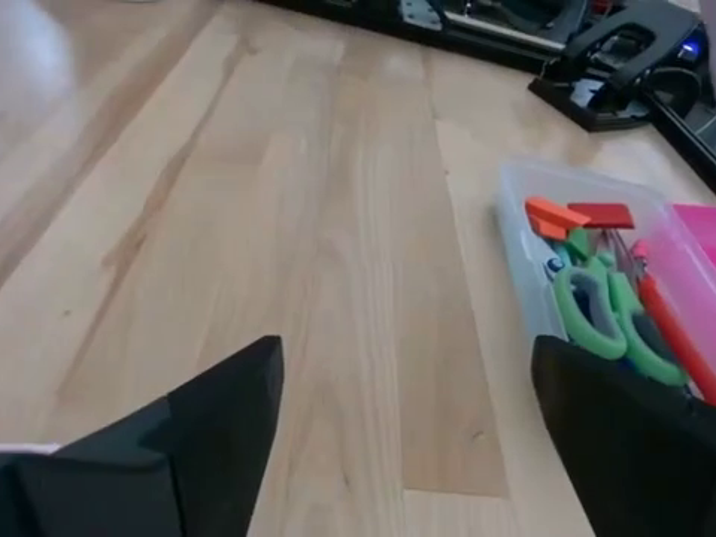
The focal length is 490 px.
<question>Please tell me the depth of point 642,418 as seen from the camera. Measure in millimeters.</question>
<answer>70 mm or so.</answer>
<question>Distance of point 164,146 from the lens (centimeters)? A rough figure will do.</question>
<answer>I'd estimate 32 cm.</answer>
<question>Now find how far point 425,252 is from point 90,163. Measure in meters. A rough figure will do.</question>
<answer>0.21 m</answer>
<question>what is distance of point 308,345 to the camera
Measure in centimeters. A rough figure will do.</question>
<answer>23 cm, roughly.</answer>
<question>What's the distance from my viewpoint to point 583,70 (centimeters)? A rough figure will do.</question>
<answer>It's about 58 cm away.</answer>
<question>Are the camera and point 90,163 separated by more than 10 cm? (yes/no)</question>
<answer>yes</answer>
